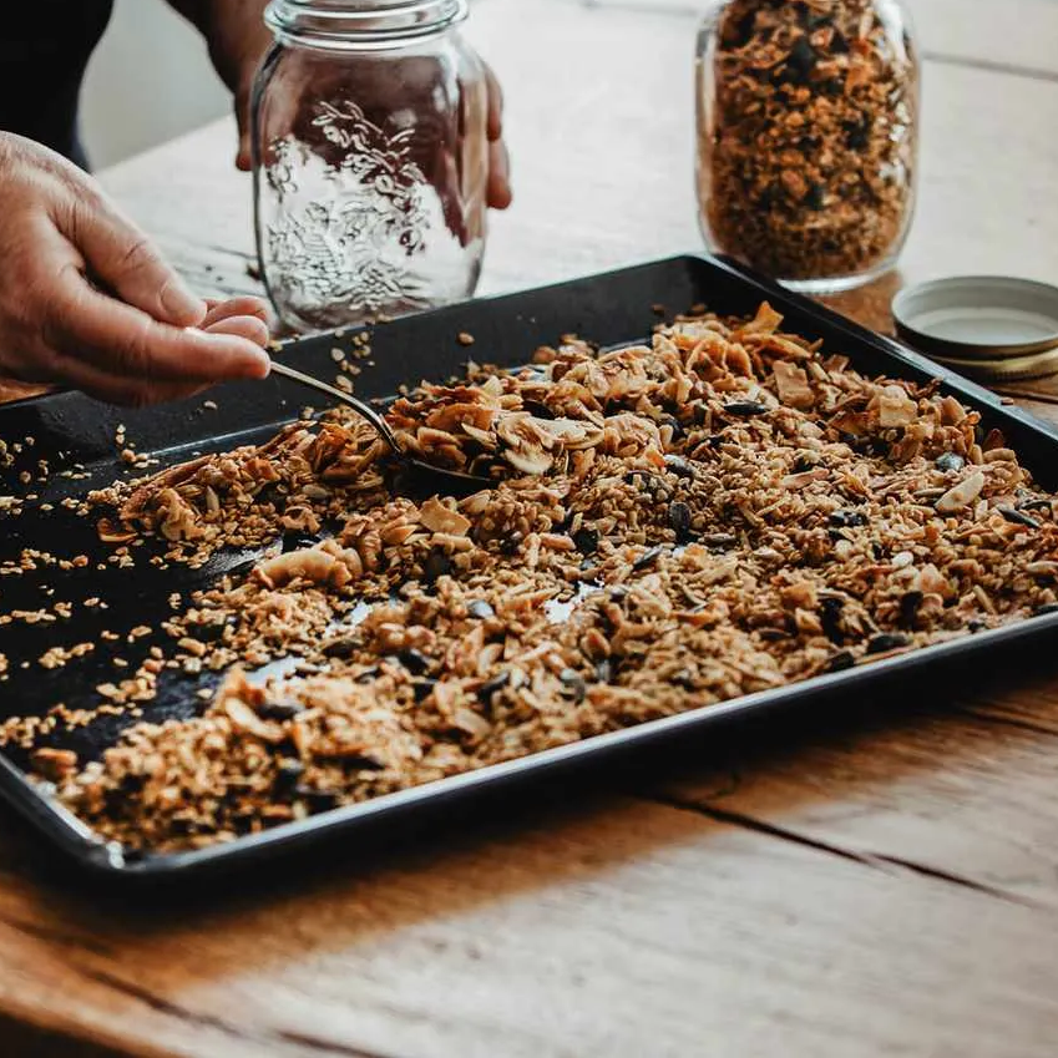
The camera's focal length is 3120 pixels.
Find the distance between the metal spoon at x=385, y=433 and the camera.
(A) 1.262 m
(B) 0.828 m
A
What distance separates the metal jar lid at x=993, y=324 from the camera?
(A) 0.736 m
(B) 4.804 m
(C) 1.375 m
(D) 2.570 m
C
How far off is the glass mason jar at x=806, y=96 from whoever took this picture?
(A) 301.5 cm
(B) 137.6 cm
B
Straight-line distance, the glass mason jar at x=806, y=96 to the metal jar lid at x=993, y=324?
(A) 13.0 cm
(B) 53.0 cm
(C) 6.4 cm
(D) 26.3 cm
A
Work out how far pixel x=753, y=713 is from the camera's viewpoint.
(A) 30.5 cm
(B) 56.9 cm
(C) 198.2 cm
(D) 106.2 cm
D
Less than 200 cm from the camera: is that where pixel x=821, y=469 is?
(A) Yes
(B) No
A
